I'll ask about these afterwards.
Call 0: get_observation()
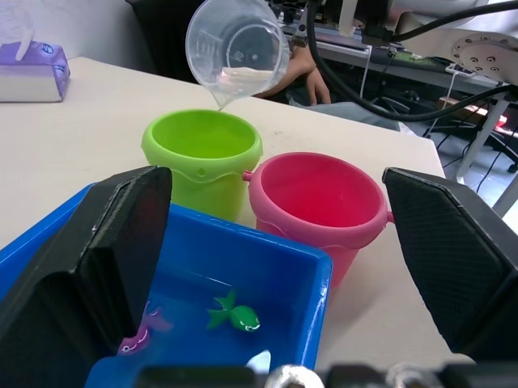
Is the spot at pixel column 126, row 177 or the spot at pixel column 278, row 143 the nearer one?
Closer: the spot at pixel column 126, row 177
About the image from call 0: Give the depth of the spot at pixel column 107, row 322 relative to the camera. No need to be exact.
About 0.06 m from the camera.
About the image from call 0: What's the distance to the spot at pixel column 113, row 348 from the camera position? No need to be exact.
Approximately 0.07 m.
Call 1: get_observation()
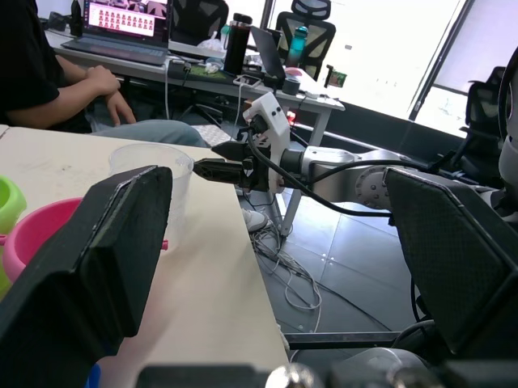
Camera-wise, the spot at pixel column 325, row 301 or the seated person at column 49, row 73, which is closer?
That's the seated person at column 49, row 73.
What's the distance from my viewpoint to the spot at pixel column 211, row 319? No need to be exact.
I'd estimate 0.32 m.
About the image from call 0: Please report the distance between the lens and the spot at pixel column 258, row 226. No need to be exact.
Approximately 0.26 m.
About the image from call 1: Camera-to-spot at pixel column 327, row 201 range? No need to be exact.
0.39 m.
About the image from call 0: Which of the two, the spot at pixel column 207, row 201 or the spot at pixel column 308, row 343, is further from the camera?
Looks like the spot at pixel column 207, row 201.
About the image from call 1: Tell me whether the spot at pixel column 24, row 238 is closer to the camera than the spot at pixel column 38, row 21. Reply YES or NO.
YES.
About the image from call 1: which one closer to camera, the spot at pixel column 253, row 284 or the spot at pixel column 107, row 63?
Pretty sure it's the spot at pixel column 253, row 284.
